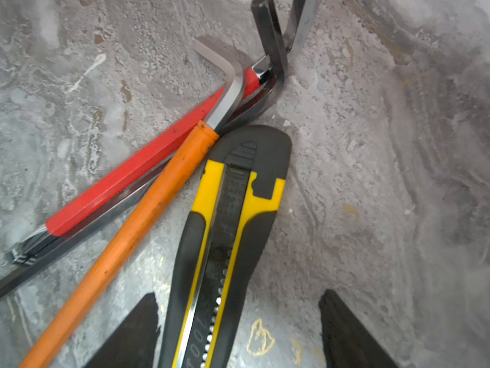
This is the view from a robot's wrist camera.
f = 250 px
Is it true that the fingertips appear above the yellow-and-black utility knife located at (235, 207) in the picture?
no
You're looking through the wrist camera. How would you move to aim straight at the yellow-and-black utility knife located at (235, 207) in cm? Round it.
0 right / 2 up
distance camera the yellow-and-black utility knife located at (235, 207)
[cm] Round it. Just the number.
11
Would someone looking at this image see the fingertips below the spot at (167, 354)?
no
